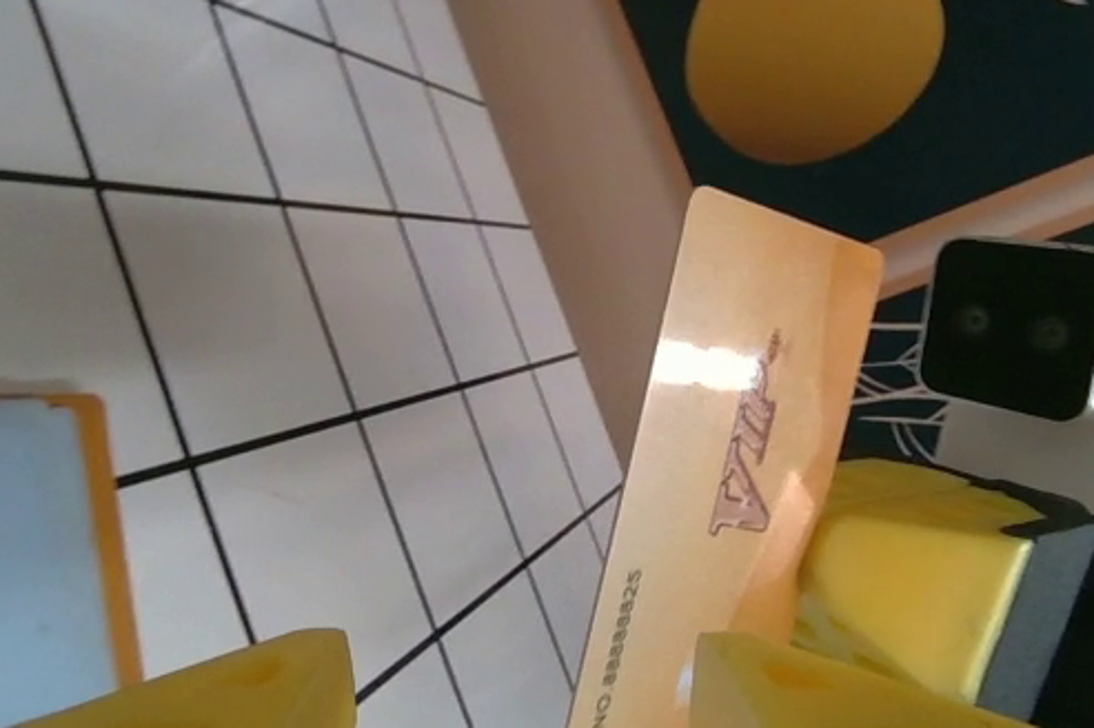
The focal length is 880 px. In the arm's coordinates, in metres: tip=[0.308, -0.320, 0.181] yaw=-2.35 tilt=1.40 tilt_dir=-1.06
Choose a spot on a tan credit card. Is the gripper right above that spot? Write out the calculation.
Tan credit card: pixel (737, 482)
Where the gripper would land: below the image
Offset right in the image ≈ 0.038 m
Offset up in the image ≈ 0.041 m
Image right, in the arm's axes = (cos(yaw), sin(yaw)) = (cos(-2.35), sin(-2.35)) = (-0.703, -0.711)
Image up, in the arm's axes = (-sin(yaw), cos(yaw)) = (0.711, -0.703)
Move = offset right * image right + offset up * image up = 0.038 * (-0.703, -0.711) + 0.041 * (0.711, -0.703) = (0.002, -0.056) m
Goal = tip + move = (0.308, -0.320) + (0.002, -0.056) = (0.310, -0.376) m
Length of the move = sqrt(0.002^2 + (-0.056)^2) = 0.056 m
Lined up (within 0.02 m)? 0.056 >= 0.02, so no
